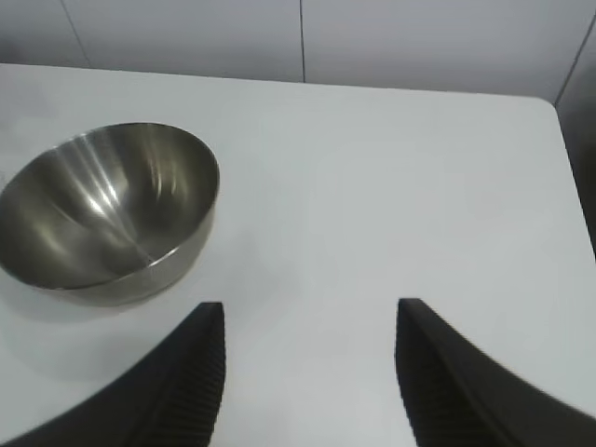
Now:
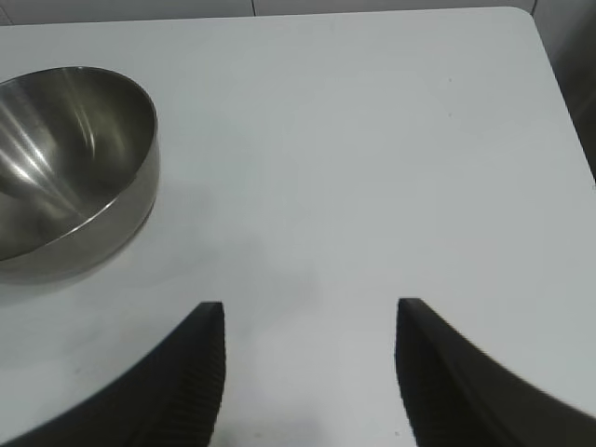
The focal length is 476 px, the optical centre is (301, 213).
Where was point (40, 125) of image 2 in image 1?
[117, 165]
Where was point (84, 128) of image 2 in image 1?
[154, 172]
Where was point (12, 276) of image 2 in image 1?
[83, 299]
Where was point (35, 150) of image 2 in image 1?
[109, 186]
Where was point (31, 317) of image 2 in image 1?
[88, 334]
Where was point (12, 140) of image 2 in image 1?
[91, 176]
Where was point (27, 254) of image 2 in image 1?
[102, 284]
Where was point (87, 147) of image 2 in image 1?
[153, 188]
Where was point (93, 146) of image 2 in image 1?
[159, 188]
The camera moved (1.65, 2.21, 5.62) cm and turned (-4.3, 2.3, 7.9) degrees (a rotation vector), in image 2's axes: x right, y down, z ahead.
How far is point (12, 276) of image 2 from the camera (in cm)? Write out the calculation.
In image 1: (83, 299)
Lens distortion: small
With the camera's turn undone = (83, 299) rotated by (4.3, -2.3, -7.9) degrees = (74, 294)
Disparity in x = 74 - 12 = 62 px
Pixels from centre = 74 - 301 = -227 px
Depth = (focal length * move right - pixels from centre * move ahead) / disparity = (476 * 1.65 - (-227) * 5.62) / 62 = (785.4 - (-1275.74)) / 62 = 2061.14 / 62 = 33.2 cm
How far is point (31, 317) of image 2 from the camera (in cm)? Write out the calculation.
In image 1: (88, 334)
Lens distortion: small
With the camera's turn undone = (88, 334) rotated by (4.3, -2.3, -7.9) degrees = (85, 328)
Disparity in x = 85 - 31 = 54 px
Pixels from centre = 85 - 301 = -216 px
Depth = (focal length * move right - pixels from centre * move ahead) / disparity = (476 * 1.65 - (-216) * 5.62) / 54 = (785.4 - (-1213.92)) / 54 = 1999.32 / 54 = 37.0 cm
